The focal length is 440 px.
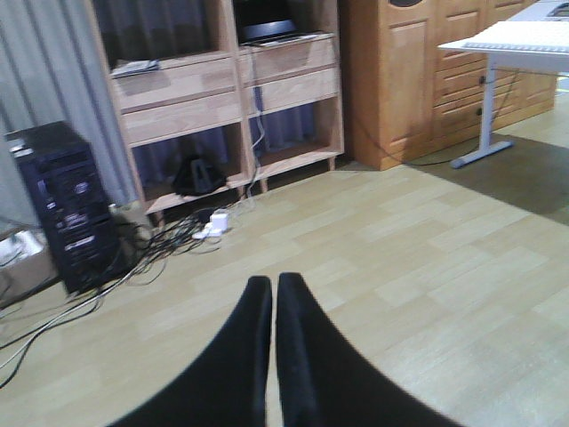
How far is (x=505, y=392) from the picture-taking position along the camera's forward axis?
1.135 meters

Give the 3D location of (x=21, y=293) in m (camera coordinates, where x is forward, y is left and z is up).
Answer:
(1.779, 1.014, -0.389)

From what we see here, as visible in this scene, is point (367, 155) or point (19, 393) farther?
point (367, 155)

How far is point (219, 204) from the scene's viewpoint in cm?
234.9

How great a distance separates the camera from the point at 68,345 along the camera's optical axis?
59.24 inches

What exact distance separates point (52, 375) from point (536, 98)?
3.090 meters

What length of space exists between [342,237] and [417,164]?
0.847m

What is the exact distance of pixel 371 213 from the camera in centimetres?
206.1

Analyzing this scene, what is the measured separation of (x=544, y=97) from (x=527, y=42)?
4.415 ft

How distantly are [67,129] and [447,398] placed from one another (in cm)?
167.4

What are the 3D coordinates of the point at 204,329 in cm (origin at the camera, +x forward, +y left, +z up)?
(149.1, 23.5, -45.1)

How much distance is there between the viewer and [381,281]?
5.278 ft

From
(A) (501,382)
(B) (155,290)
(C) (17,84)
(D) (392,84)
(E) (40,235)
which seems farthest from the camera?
(D) (392,84)

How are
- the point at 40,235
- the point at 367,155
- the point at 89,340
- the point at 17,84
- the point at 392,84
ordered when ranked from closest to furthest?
the point at 89,340 → the point at 40,235 → the point at 17,84 → the point at 392,84 → the point at 367,155

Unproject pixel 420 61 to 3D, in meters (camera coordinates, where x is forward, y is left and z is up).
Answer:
(2.355, -0.779, 0.716)

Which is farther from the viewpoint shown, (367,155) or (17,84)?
(367,155)

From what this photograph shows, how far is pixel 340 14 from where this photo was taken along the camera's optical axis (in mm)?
2355

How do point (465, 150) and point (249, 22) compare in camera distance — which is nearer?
point (249, 22)

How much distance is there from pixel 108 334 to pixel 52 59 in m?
1.351

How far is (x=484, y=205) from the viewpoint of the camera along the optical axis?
1.988m

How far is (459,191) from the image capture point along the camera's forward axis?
213.6 cm

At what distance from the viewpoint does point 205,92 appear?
2050mm

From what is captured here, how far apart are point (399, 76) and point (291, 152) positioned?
0.732m
